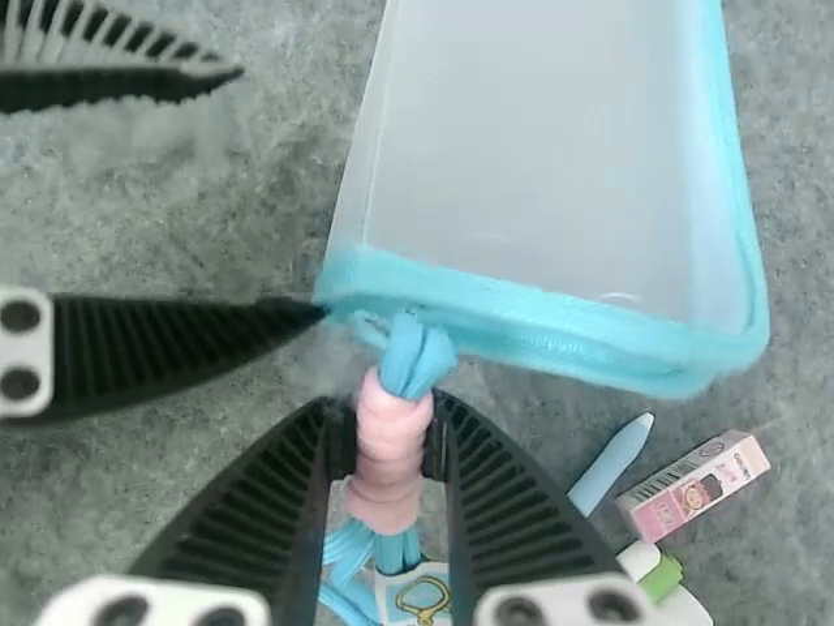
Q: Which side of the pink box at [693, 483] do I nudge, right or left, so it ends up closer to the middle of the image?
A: right
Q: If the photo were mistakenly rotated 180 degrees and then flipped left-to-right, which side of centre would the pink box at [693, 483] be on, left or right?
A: right
